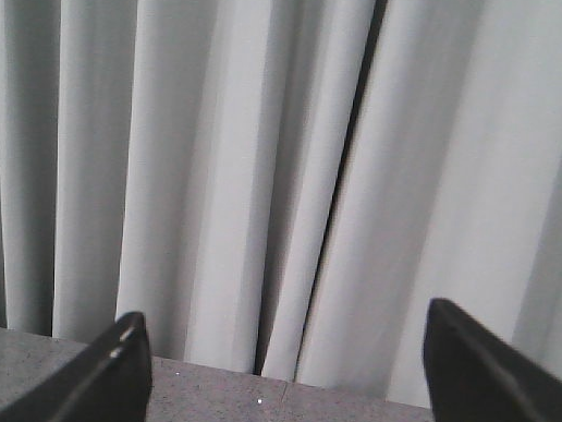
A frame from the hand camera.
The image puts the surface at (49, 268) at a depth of 74.0 centimetres.
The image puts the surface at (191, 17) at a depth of 61.7 centimetres.
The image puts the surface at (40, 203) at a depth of 70.7 centimetres.
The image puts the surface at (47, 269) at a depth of 73.7 centimetres.
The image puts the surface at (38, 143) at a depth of 68.4 centimetres.
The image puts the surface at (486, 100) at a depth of 60.3 centimetres.
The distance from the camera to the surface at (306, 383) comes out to 68.0 centimetres.
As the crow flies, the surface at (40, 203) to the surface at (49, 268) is 9.5 centimetres.
